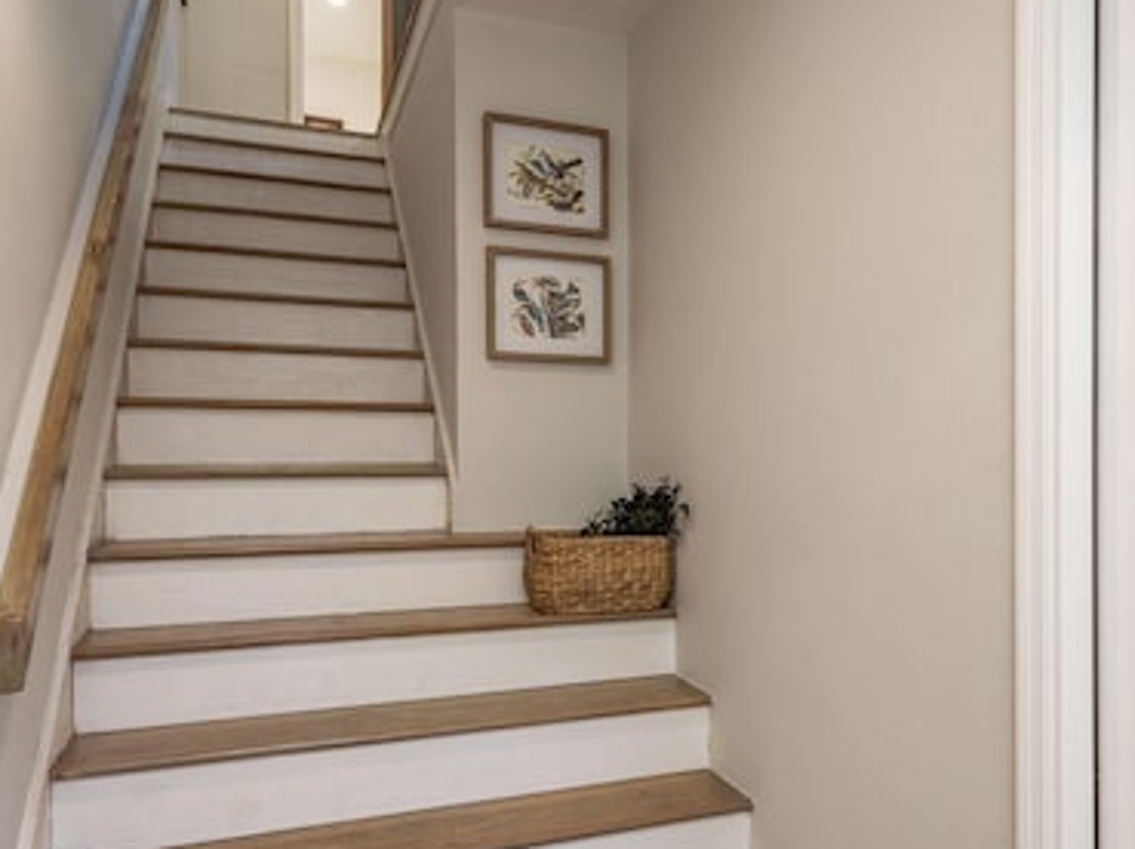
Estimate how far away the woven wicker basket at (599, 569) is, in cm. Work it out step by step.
Opposite edges: (522, 573), (675, 573)
True span ≈ 40.2 cm
Apparent span = 675 - 522 = 153 px
Focal length ≈ 920 px
Distance = focal length × true span / apparent span = 920 × 40.2 / 153 = 241.7 cm
